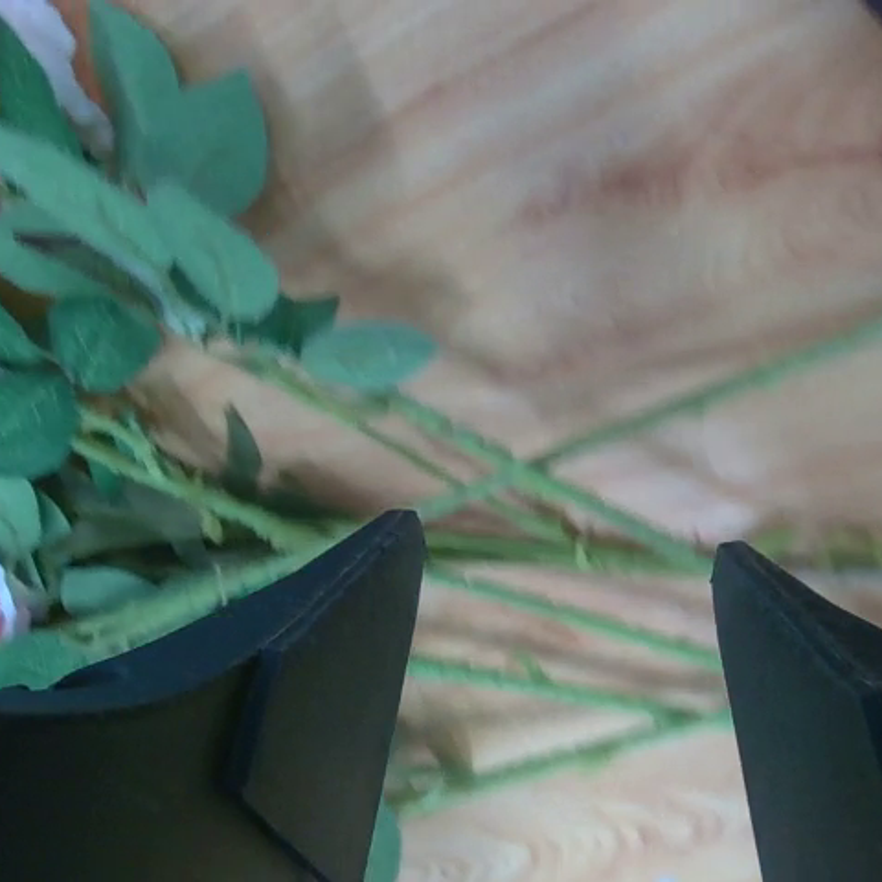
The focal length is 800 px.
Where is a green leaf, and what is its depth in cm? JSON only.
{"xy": [364, 357], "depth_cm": 21.5}
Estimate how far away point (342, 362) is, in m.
0.213
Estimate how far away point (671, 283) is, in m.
0.198
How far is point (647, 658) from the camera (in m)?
0.237
